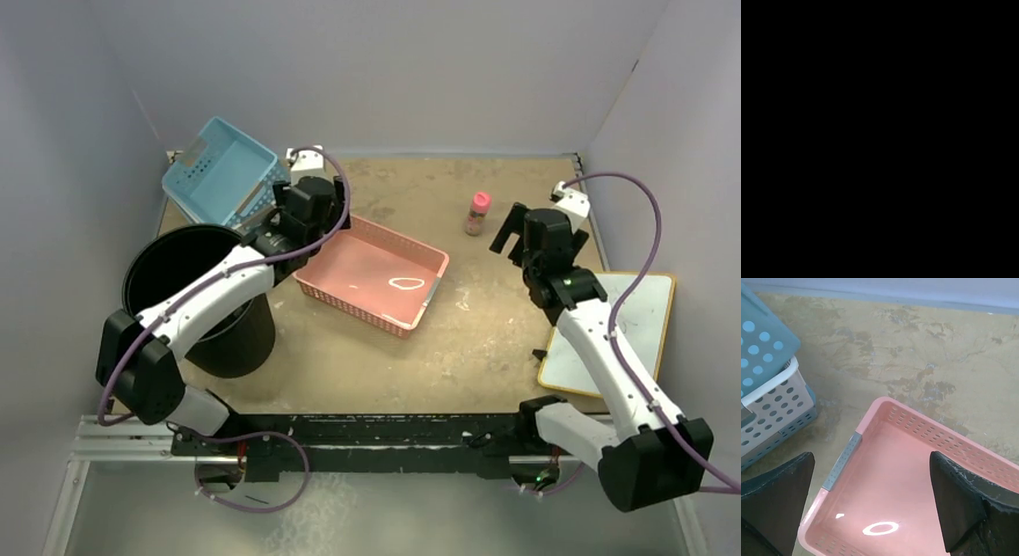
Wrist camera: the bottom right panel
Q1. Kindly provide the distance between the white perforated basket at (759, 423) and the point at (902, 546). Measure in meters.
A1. 0.263 m

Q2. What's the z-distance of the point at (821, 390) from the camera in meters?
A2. 0.396 m

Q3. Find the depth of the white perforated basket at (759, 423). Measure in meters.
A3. 0.244 m

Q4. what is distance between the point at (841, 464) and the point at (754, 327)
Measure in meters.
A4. 0.170 m

